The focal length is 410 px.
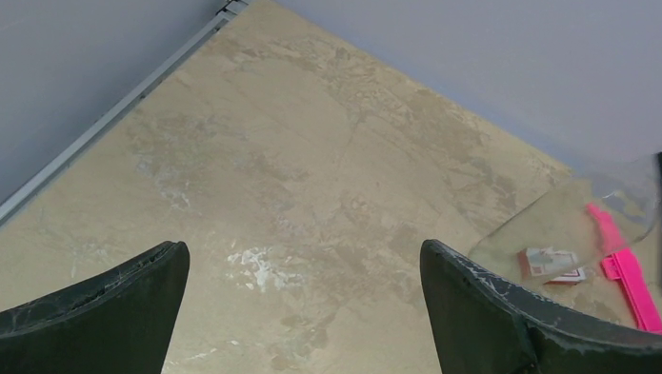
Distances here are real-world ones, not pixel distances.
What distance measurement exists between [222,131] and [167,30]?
0.569 feet

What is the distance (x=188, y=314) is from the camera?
0.368m

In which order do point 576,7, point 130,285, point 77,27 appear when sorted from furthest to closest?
point 576,7, point 77,27, point 130,285

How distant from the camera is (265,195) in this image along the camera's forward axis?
0.441 meters

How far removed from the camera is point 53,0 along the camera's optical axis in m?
0.352

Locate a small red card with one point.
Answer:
(553, 263)

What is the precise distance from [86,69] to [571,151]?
1.993ft

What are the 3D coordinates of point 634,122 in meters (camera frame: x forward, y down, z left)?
(0.487, -0.077, -0.362)

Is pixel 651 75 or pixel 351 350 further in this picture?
pixel 651 75

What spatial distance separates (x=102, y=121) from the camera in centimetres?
45.5

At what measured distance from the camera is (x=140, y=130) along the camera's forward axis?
44.2 cm

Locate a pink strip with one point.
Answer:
(624, 273)

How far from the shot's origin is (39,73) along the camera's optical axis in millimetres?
379

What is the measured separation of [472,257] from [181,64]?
1.382 ft

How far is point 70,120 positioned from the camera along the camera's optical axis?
0.440 metres

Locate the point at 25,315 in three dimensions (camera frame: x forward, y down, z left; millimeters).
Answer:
(78, 25, 60)

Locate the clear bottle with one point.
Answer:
[582,225]

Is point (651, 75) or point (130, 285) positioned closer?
point (130, 285)

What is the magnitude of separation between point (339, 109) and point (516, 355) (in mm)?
463

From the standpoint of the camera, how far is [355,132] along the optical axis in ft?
1.669
